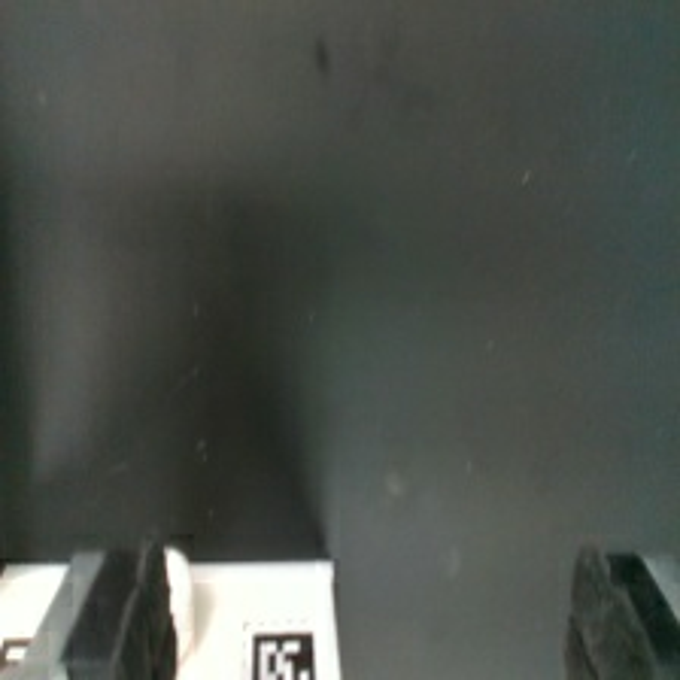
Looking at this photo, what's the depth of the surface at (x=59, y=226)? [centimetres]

roughly 14 centimeters

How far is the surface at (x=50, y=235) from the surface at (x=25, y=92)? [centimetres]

roughly 2 centimeters

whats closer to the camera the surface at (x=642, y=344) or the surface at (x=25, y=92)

the surface at (x=25, y=92)

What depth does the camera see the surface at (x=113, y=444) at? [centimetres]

roughly 16 centimeters

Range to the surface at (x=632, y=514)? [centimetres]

roughly 20 centimeters

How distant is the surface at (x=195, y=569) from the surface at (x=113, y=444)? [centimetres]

roughly 4 centimeters

